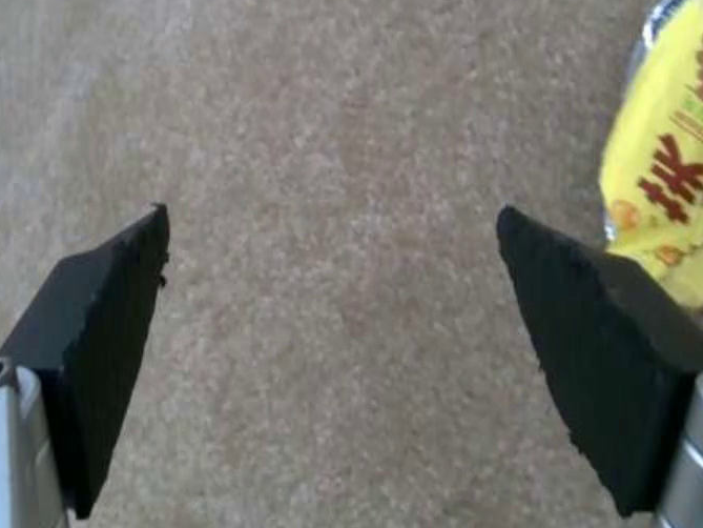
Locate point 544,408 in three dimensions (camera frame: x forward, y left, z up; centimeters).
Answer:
(18.6, -6.6, -3.7)

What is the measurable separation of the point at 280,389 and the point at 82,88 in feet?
1.014

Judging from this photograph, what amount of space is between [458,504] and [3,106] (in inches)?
21.17

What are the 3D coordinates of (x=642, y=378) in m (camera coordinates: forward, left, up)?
(0.092, -0.048, -0.014)

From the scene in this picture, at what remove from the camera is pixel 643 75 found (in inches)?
7.20

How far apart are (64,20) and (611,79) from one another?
48.4 cm

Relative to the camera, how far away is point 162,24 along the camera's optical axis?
37.7cm

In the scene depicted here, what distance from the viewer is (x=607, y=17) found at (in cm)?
21.3

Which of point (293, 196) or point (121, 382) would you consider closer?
point (121, 382)

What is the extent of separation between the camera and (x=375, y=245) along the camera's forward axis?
0.770 feet

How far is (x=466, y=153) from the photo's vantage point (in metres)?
0.226

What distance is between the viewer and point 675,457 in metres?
0.091

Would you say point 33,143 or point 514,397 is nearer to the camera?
point 514,397

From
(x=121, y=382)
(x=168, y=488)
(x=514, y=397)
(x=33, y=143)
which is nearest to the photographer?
(x=121, y=382)

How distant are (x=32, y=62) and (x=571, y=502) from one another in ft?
1.797

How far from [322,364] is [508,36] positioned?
137 mm

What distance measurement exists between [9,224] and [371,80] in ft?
1.140

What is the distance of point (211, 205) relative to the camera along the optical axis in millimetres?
295

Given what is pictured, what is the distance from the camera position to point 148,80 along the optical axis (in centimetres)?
36.5

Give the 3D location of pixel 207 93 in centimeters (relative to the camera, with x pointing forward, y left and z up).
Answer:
(32.6, 9.6, 8.5)

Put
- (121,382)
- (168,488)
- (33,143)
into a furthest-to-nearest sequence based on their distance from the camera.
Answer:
1. (33,143)
2. (168,488)
3. (121,382)

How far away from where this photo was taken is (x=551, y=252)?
0.389ft

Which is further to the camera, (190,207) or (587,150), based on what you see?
(190,207)
